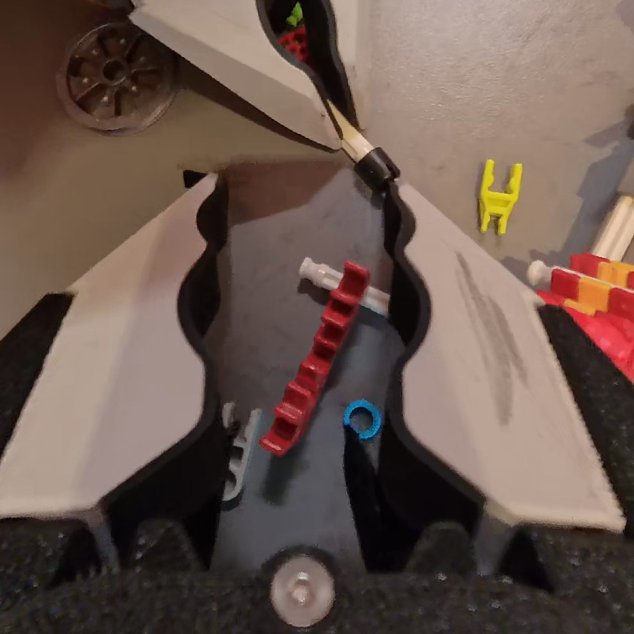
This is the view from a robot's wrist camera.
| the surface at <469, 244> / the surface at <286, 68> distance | 6.0 centimeters |
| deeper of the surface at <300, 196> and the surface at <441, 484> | The surface at <300, 196> |
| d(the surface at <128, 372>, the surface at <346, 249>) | 8.6 centimeters |
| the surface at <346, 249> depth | 15.4 centimeters |
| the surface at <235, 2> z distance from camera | 11.0 centimeters |
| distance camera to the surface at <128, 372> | 8.1 centimeters |
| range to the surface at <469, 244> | 10.7 centimeters |
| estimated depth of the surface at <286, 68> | 12.2 centimeters |
